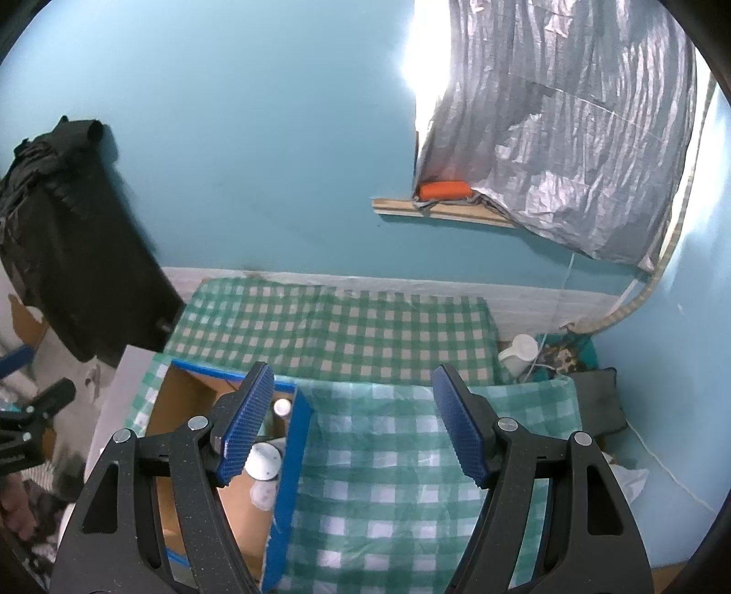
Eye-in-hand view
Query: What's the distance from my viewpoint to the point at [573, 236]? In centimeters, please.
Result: Around 61.0cm
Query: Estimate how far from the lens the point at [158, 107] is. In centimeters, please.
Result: Around 53.1cm
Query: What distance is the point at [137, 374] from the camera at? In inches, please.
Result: Around 18.6in
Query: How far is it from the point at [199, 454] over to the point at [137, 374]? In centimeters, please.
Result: Around 61.3cm
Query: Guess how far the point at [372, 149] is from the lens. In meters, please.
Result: Around 0.626m
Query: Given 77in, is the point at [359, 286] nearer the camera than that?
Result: Yes
